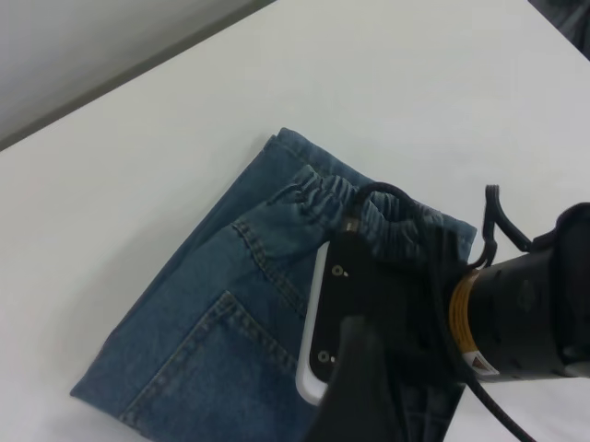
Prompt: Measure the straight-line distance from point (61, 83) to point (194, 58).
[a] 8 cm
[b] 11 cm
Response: b

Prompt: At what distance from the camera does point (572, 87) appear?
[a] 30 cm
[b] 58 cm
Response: b

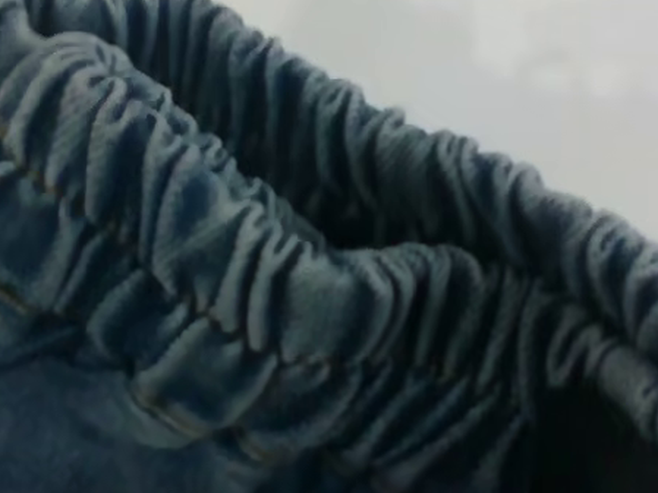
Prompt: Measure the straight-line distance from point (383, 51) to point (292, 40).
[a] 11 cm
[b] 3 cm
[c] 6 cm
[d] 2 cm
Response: b

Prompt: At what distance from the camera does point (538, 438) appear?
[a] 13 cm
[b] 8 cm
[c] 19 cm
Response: a

